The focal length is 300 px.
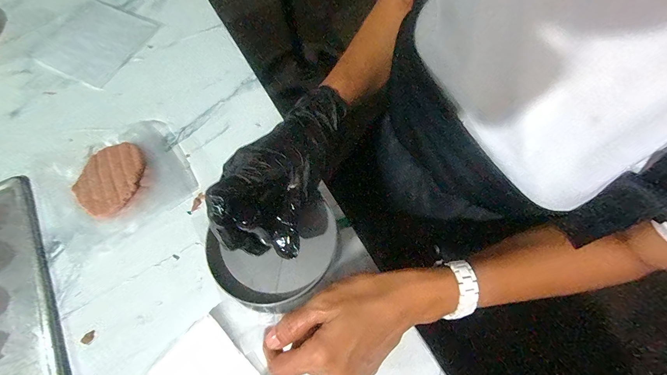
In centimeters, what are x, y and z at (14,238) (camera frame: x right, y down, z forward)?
(-33.6, 5.4, 32.1)

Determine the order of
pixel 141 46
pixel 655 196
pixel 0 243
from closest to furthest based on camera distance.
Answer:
pixel 655 196 → pixel 0 243 → pixel 141 46

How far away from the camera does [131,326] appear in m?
0.284

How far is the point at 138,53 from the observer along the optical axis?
42.3cm

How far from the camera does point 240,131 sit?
0.370 metres

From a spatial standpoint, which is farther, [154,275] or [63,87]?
[63,87]

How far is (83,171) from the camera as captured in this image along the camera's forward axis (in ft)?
1.096

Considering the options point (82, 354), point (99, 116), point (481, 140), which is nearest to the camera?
point (481, 140)

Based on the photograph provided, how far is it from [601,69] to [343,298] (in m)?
0.208

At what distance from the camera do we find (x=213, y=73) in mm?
406

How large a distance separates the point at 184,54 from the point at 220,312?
1.135 feet

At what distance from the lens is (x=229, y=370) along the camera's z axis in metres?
0.259

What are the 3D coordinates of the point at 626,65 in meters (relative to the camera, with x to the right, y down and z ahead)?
(0.145, -0.060, 0.150)

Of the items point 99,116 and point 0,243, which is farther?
point 99,116

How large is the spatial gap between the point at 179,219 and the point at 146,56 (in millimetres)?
255

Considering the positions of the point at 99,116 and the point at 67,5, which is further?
the point at 67,5

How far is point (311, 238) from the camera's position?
26.5 cm

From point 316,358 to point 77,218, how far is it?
0.956ft

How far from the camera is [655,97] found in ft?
0.478

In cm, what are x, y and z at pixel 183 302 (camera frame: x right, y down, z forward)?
(-14.3, 11.0, 29.1)

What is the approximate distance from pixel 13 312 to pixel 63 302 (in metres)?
0.048

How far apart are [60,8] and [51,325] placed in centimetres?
46.6

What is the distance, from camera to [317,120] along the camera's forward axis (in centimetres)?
26.4
